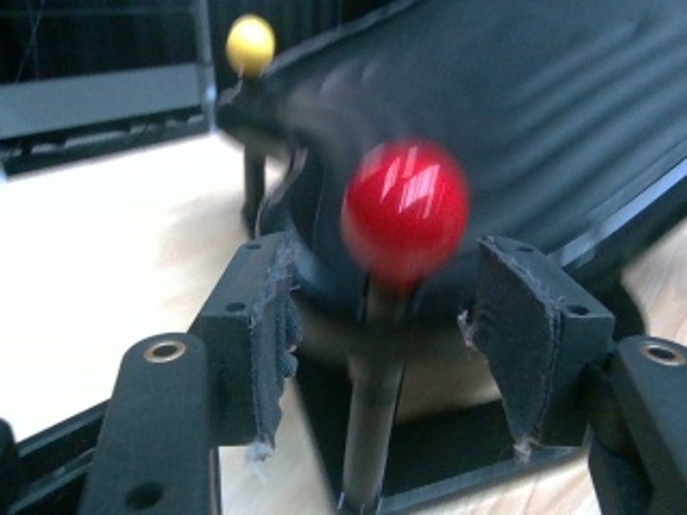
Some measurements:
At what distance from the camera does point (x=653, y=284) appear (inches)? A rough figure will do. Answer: 14 in or so.
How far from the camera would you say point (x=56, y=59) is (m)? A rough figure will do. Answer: It's 1.56 m away.
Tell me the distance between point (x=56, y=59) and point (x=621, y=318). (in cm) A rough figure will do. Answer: It's about 185 cm.
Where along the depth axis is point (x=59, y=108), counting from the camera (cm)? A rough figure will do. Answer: It's roughly 151 cm from the lens.
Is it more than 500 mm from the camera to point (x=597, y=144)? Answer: no
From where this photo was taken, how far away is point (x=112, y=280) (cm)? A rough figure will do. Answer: Looks like 31 cm.
